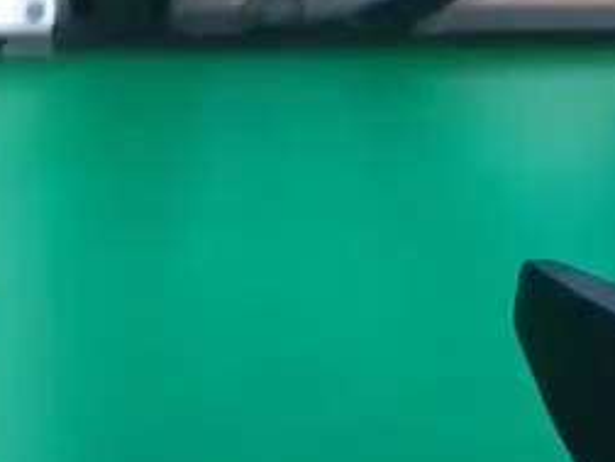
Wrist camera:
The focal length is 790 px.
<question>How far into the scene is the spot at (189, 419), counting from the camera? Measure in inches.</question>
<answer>Approximately 11.8 in</answer>
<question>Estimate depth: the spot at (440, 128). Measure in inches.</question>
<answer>Approximately 15.7 in</answer>
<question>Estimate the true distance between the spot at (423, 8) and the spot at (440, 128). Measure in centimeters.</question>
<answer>Approximately 6.2 cm</answer>
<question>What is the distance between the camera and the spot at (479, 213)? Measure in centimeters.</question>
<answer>Approximately 37.6 cm</answer>
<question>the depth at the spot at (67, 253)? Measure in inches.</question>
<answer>Approximately 12.7 in</answer>
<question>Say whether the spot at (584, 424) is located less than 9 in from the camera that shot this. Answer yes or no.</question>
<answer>Yes</answer>
